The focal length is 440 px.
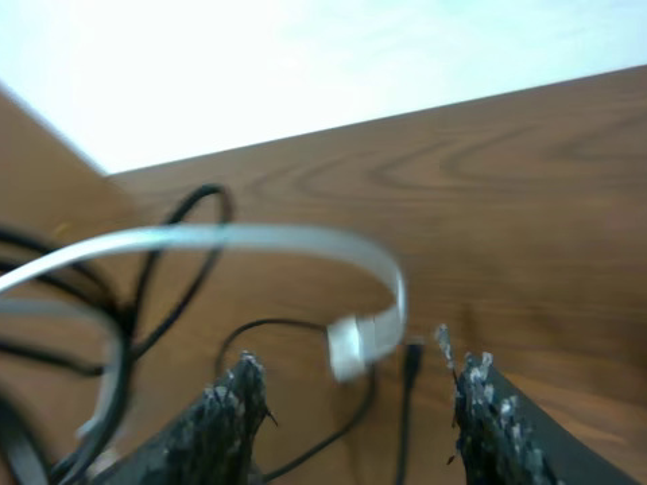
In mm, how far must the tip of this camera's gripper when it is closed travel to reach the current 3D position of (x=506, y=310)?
265

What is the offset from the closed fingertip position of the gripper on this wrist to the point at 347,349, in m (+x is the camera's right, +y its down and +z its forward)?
(0.016, 0.058, 0.283)

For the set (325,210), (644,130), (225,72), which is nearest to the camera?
(644,130)

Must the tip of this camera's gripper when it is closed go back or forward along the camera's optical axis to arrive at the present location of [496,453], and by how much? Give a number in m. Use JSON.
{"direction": "back", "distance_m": 0.026}

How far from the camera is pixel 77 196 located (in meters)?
0.941

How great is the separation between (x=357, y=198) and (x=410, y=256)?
0.118 m

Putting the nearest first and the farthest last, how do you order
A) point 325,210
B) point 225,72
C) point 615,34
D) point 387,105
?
point 615,34, point 325,210, point 387,105, point 225,72

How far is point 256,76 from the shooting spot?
1.930 ft

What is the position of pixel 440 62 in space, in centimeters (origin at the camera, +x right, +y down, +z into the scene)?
(12.9, -19.8, 47.2)

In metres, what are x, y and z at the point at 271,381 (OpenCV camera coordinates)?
(-0.046, 0.126, 0.400)

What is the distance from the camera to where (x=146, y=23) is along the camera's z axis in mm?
585

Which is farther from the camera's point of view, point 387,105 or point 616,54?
point 387,105

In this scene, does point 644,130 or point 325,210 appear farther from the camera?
point 325,210

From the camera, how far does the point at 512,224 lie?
36.7cm

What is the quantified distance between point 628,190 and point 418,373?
22.0 centimetres

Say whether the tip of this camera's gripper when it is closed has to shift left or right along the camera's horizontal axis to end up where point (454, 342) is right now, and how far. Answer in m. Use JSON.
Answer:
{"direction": "right", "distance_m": 0.096}

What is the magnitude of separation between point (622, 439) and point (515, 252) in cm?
15.2

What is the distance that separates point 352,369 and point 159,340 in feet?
0.876

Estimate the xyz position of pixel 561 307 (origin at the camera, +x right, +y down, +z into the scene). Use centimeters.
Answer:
(17.1, 4.7, 30.3)

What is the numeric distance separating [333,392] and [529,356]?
0.155 m

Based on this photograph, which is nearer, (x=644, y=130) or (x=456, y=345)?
(x=456, y=345)

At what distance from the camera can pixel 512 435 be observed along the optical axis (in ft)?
0.202

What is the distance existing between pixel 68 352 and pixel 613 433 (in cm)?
63.0

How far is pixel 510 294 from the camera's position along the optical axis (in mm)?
330

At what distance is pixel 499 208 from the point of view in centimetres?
38.4

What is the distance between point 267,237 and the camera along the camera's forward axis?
535 millimetres

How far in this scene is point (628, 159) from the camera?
345 millimetres
